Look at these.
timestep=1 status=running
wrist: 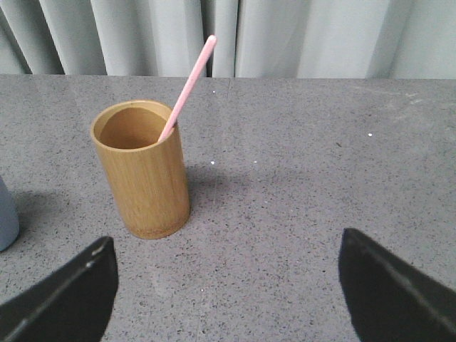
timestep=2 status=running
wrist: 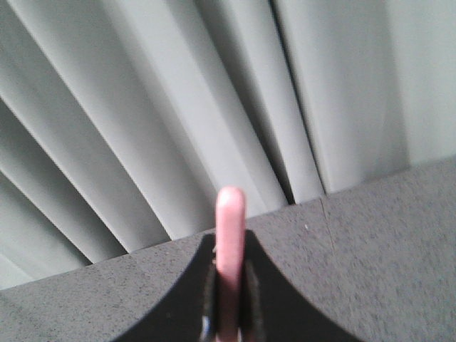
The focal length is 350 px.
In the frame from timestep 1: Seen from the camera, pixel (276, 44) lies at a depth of 62.2 centimetres.
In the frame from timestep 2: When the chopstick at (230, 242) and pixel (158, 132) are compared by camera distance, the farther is pixel (158, 132).
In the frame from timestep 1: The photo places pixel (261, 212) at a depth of 41.1 centimetres.
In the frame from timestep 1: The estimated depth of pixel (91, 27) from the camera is 63.9 centimetres.
